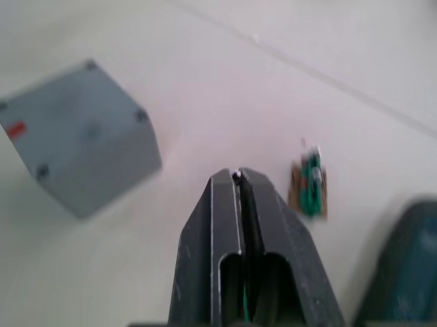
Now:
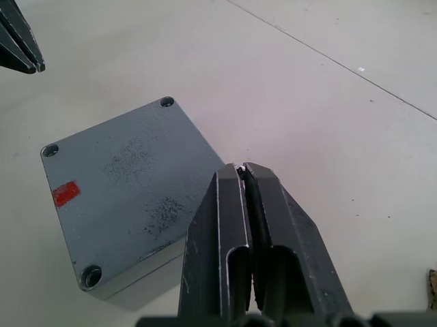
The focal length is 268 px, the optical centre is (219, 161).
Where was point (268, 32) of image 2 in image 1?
[195, 16]
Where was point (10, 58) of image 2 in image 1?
out of view
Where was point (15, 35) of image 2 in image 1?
out of view
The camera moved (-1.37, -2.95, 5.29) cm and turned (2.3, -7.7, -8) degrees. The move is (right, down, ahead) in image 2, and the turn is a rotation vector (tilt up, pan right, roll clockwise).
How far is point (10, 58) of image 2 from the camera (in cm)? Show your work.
Match in image 1: out of view, so can't triangulate
Depth ≈ 12.7 cm
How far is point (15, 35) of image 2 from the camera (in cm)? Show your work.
Match in image 1: out of view, so can't triangulate
Depth ≈ 12.8 cm
